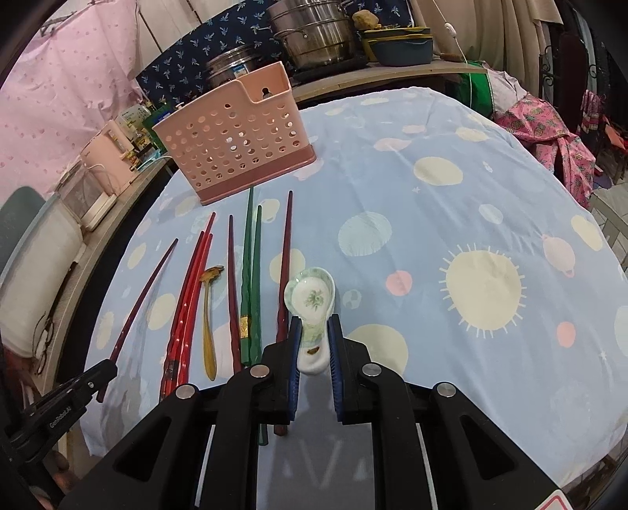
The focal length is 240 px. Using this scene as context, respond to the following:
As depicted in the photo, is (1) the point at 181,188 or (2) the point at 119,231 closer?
(1) the point at 181,188

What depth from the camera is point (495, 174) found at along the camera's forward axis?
0.191 m

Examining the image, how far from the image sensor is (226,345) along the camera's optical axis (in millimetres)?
175

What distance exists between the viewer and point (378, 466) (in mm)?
42

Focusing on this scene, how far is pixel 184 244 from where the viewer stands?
11.26 inches

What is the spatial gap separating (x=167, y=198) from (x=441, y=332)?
50.1 cm

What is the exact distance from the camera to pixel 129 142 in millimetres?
560

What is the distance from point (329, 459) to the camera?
106 millimetres

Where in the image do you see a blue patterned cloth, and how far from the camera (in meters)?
(451, 219), 0.176 meters

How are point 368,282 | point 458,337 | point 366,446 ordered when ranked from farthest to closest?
point 368,282 → point 458,337 → point 366,446

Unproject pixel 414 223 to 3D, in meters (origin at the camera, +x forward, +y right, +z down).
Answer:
(0.187, 0.081, -0.033)

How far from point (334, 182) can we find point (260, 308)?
15.5cm

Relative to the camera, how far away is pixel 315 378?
0.141 meters

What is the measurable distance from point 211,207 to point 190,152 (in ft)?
0.282

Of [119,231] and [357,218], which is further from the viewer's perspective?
[119,231]

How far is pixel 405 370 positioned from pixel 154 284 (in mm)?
293

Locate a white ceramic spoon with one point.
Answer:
(312, 296)

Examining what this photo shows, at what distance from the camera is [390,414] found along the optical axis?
0.055 meters

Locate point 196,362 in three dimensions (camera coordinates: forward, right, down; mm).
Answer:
(174, -99, 82)
